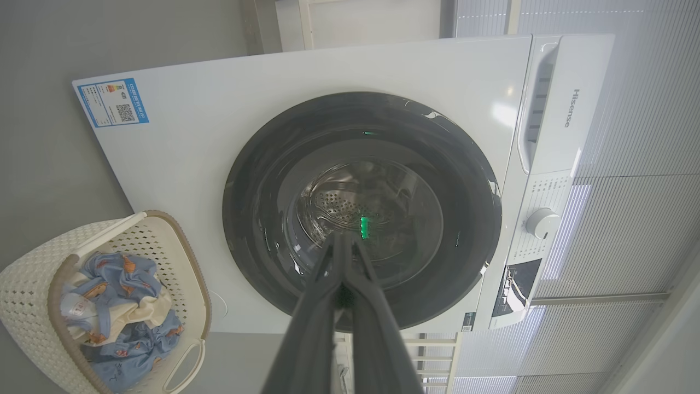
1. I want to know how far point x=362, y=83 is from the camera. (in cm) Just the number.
36.5
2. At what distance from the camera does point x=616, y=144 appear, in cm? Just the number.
115.0
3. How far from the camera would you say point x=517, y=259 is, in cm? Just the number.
49.0
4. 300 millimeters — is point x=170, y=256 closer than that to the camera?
no
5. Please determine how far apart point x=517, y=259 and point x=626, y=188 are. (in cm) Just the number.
130.0
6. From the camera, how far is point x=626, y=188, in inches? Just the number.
49.5
